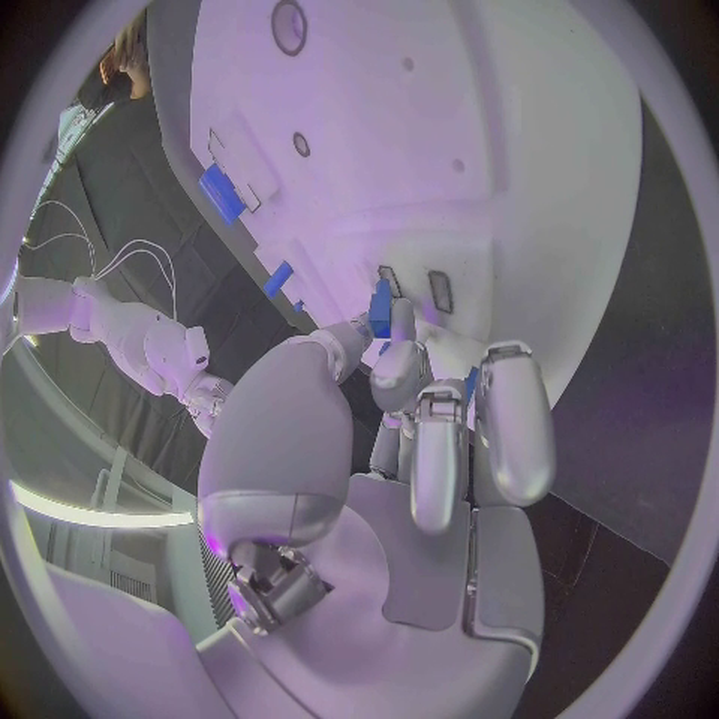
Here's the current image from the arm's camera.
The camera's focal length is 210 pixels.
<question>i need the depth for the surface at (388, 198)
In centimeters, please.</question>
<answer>Looks like 8.0 cm.</answer>
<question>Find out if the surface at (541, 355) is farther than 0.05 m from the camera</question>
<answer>yes</answer>
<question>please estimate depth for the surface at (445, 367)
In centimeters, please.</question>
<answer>17.2 cm.</answer>
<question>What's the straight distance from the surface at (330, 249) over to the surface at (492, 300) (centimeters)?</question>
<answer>Close to 12.7 cm.</answer>
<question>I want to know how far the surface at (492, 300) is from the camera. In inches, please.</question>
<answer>Roughly 3.4 in.</answer>
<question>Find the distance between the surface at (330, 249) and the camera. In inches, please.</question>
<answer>Roughly 6.3 in.</answer>
